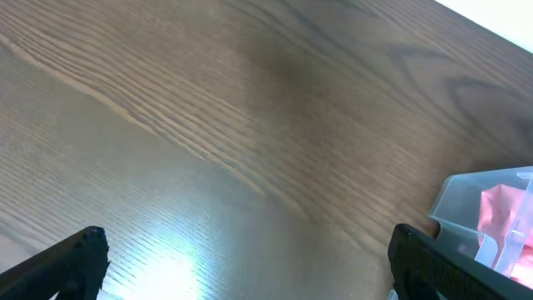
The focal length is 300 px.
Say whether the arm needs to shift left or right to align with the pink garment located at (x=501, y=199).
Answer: Right
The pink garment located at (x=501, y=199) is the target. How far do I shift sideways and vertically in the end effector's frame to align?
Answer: 289 mm to the right and 135 mm down
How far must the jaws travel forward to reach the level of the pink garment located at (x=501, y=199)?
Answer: 191 mm
